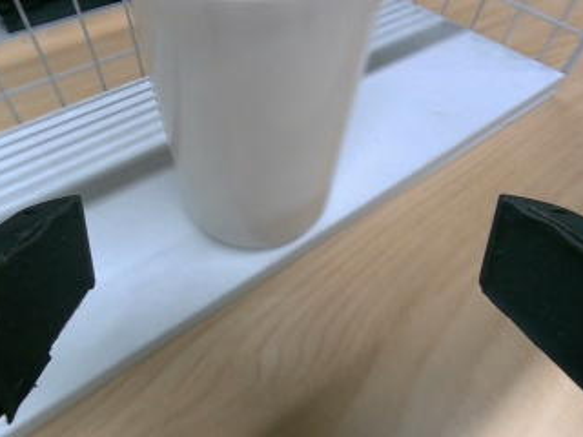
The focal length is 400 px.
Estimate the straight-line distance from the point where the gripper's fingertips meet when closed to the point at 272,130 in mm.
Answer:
35

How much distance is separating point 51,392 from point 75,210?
0.320 ft

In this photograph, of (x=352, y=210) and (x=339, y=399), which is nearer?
(x=339, y=399)

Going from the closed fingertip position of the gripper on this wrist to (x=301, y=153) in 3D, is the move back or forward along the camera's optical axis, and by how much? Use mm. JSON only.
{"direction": "forward", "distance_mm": 29}

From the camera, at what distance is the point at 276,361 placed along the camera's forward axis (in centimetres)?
15.4

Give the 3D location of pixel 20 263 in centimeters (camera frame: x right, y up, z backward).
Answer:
(-4.3, -0.7, -5.9)

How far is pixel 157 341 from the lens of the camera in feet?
0.49

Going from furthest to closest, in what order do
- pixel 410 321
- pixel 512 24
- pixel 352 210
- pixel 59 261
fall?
pixel 512 24 > pixel 352 210 > pixel 410 321 > pixel 59 261

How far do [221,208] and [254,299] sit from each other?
4.2 centimetres

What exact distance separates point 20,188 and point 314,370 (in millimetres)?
166

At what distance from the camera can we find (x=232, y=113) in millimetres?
121

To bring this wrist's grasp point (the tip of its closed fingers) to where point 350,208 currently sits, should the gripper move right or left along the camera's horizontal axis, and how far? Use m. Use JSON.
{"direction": "right", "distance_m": 0.027}

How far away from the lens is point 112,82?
0.831ft

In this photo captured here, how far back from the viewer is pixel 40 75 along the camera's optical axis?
0.851 ft

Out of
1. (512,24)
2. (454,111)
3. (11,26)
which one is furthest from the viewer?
(11,26)

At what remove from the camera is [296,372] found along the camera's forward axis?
0.501ft

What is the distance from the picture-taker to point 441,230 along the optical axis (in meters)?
0.20

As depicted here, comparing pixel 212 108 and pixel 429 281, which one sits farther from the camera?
pixel 429 281

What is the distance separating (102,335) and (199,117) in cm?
9.2

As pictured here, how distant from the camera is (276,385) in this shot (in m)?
0.15

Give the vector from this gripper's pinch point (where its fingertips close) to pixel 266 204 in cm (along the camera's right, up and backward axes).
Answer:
(-1.0, 0.7, -4.3)

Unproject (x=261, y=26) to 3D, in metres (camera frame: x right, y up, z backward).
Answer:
(-0.008, 0.049, -0.099)

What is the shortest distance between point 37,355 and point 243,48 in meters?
0.09

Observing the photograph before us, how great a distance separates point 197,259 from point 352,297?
0.07 metres

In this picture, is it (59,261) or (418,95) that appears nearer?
(59,261)

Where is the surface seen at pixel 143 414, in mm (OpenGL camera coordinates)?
(-54, -71, -138)

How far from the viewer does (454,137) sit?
9.00 inches
